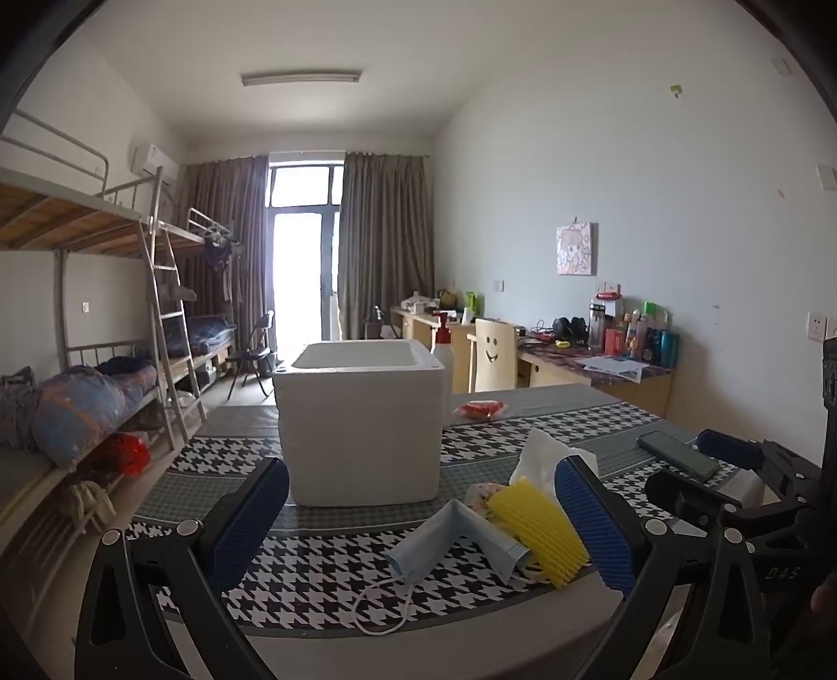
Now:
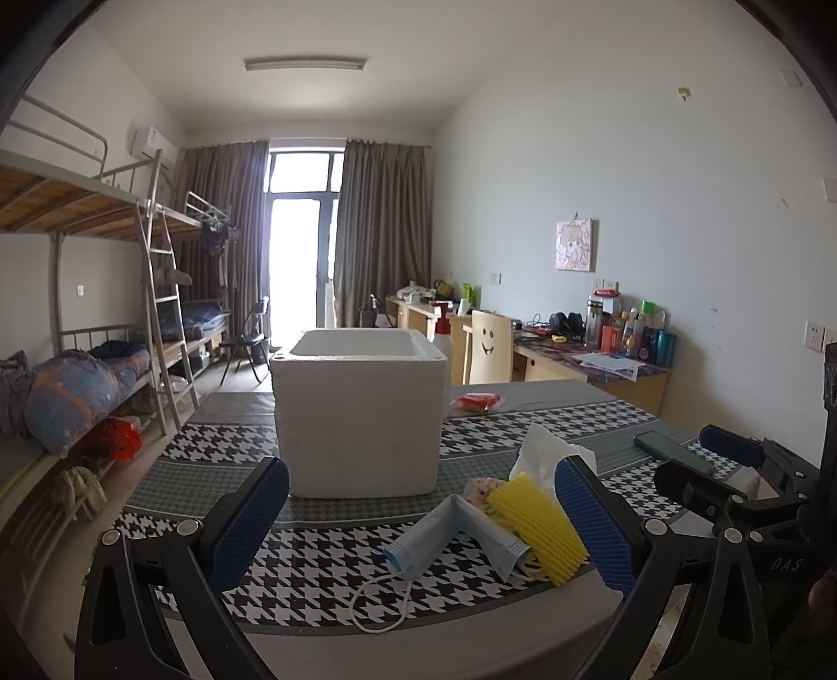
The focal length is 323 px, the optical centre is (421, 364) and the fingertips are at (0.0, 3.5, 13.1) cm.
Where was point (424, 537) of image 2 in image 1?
[426, 542]
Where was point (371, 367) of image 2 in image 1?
[371, 377]
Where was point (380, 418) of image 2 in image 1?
[381, 427]
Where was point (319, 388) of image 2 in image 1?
[322, 400]
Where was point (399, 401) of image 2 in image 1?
[400, 411]
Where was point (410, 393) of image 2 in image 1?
[410, 402]
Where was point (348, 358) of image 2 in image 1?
[349, 369]
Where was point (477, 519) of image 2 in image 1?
[477, 523]
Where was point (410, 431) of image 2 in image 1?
[411, 439]
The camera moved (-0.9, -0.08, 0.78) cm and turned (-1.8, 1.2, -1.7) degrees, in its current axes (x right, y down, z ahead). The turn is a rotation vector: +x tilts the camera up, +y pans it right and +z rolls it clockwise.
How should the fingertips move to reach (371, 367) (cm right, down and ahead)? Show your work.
Same point in image 1: (371, 377)
Lens distortion: small
With the camera's turn undone = (371, 377) rotated by (1.8, -1.2, 1.7) degrees = (364, 365)
Shift in x = 364 − 371 = -7 px, too small to triangulate
Depth ≈ 29.4 cm
Right of the camera = (x − centre x) × depth ÷ focal length = (371 − 421) × 29.4 ÷ 323 = -4.6 cm
Down from the camera = (y − centre y) × depth ÷ focal length = (367 − 364) × 29.4 ÷ 323 = 0.3 cm
From the fingertips = (right, down, depth) − fingertips = (-4.6, 0.3, 29.4) − (0.0, 3.5, 13.1) = (-4.6, -3.2, 16.3) cm
Would the fingertips close on that exact spot? no
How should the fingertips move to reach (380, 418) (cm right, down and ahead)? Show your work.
Same point in image 1: (381, 427)
Lens distortion: small
With the camera's turn undone = (381, 427) rotated by (1.8, -1.2, 1.7) degrees = (373, 415)
Shift in x = 373 − 380 = -7 px, too small to triangulate
Depth ≈ 31.0 cm
Right of the camera = (x − centre x) × depth ÷ focal length = (380 − 421) × 31.0 ÷ 323 = -3.9 cm
Down from the camera = (y − centre y) × depth ÷ focal length = (418 − 364) × 31.0 ÷ 323 = 5.2 cm
From the fingertips = (right, down, depth) − fingertips = (-3.9, 5.2, 31.0) − (0.0, 3.5, 13.1) = (-3.9, 1.7, 17.9) cm
Would the fingertips close on that exact spot? no
